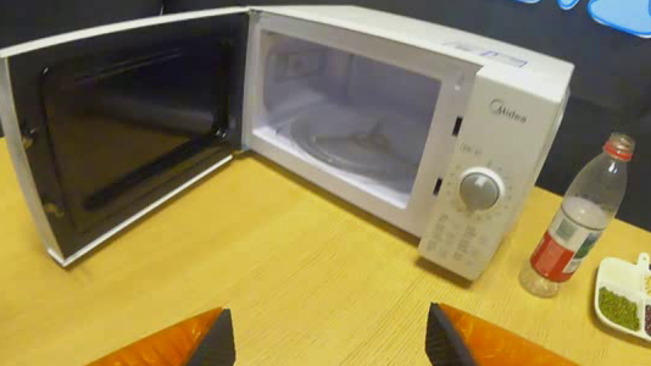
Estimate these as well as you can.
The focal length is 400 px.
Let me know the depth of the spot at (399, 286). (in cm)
about 39.1cm

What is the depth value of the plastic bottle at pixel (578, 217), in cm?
about 32.4cm

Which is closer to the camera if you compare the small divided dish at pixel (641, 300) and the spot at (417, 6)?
the small divided dish at pixel (641, 300)

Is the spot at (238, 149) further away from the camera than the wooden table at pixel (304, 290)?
yes

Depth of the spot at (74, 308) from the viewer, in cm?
about 29.4cm

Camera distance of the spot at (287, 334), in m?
about 0.321m

